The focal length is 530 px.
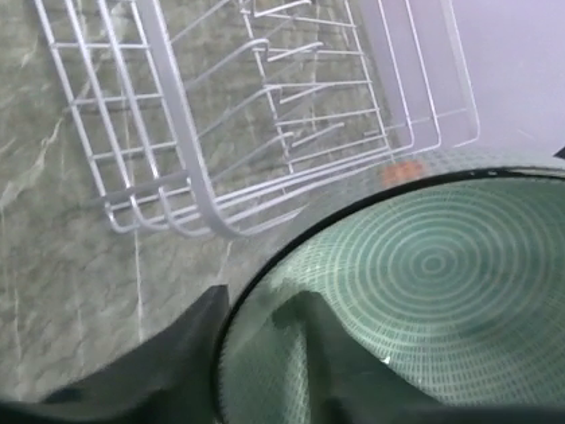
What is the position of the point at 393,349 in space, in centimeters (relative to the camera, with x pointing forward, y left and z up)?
(16.2, -3.5, -4.3)

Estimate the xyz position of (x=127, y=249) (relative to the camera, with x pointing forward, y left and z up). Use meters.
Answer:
(0.320, 0.094, -0.023)

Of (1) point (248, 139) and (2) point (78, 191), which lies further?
(1) point (248, 139)

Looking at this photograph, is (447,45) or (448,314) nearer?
(448,314)

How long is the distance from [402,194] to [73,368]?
23.6 centimetres

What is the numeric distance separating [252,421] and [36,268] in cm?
17.6

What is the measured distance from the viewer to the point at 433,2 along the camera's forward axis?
2.025 ft

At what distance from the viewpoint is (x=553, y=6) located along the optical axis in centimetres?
55.4

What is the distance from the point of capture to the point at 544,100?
586mm

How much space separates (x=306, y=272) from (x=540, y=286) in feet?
0.22

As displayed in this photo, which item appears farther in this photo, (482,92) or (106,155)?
(482,92)

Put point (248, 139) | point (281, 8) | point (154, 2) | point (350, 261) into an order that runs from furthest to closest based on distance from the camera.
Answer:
point (281, 8)
point (248, 139)
point (154, 2)
point (350, 261)

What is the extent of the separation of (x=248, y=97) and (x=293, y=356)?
314 mm

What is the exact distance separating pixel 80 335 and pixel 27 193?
82mm

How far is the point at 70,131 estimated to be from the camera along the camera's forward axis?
304 mm

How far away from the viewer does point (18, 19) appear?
11.45 inches

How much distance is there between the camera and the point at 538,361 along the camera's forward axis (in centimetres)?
14.9

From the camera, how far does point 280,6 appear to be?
0.50m

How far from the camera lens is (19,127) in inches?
11.06

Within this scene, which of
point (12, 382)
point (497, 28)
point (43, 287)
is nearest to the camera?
point (12, 382)

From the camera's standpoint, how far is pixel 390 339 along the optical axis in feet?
0.53

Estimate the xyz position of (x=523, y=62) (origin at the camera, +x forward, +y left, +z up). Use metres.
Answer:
(0.585, -0.267, 0.165)

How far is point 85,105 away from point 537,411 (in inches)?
12.61
